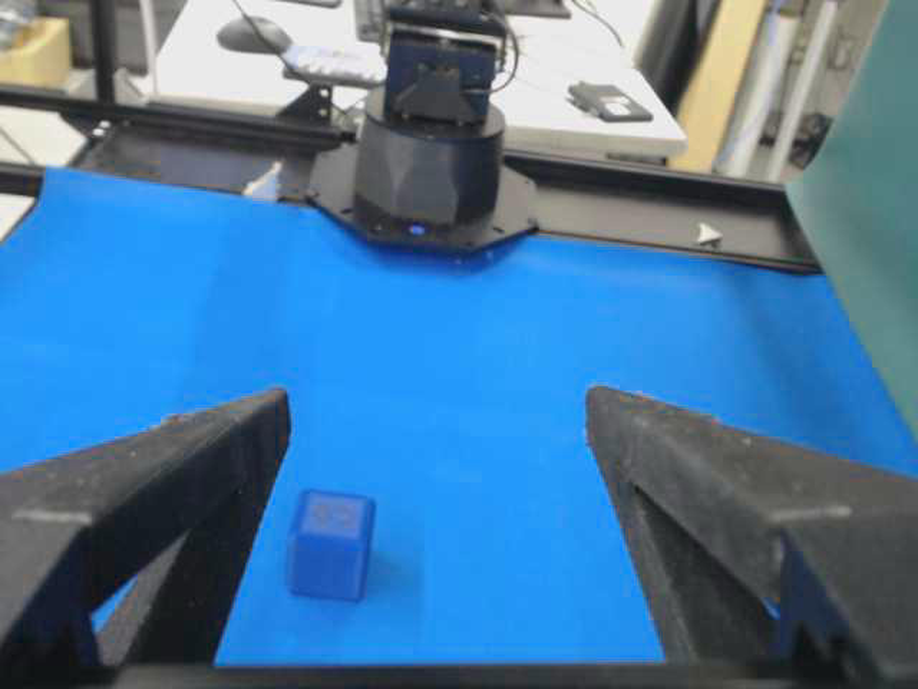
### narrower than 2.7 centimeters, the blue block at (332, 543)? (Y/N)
N

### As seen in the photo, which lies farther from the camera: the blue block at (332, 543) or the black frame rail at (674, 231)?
The black frame rail lies farther out.

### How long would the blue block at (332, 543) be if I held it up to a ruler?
It measures roughly 55 millimeters.

